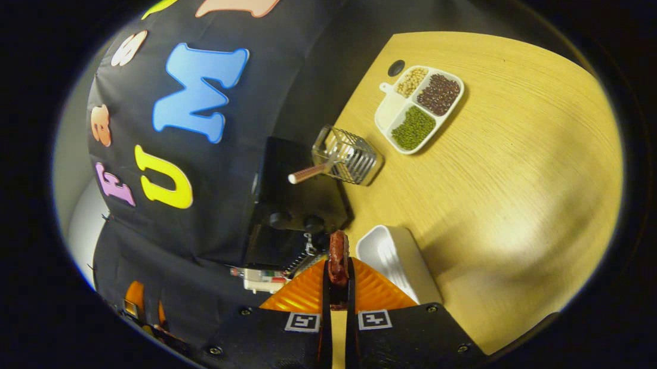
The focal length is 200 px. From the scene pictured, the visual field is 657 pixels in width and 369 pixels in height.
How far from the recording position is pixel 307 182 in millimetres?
366

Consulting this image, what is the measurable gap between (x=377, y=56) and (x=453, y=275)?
579 millimetres

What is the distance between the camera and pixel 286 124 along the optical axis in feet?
1.753

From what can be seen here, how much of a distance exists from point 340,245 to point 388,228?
11.7 centimetres

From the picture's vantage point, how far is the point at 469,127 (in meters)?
0.176

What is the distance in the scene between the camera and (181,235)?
2.461ft

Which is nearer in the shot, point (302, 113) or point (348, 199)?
point (348, 199)

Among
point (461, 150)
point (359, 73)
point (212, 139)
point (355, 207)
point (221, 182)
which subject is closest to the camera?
point (461, 150)

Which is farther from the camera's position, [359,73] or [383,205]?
[359,73]

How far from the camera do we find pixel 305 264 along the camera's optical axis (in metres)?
0.429

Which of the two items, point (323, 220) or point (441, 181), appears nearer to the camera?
point (441, 181)

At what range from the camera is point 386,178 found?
30.4cm

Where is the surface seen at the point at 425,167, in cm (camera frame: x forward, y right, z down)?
(23.5, 13.0, -2.6)

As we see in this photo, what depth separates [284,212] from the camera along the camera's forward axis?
30.8 cm

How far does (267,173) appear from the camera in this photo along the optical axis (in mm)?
332

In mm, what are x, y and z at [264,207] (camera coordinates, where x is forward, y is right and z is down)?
(297, -104, 42)

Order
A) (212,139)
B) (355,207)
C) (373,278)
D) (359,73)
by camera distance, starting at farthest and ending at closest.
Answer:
(212,139) > (359,73) > (355,207) > (373,278)

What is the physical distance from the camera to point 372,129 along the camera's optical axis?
36.7 centimetres

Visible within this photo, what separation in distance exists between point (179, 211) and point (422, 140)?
3.284ft

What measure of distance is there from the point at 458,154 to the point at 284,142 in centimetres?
38.1

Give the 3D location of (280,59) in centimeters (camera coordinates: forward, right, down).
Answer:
(39.9, -13.3, -38.0)

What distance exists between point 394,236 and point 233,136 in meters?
0.559

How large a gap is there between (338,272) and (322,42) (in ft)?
1.837
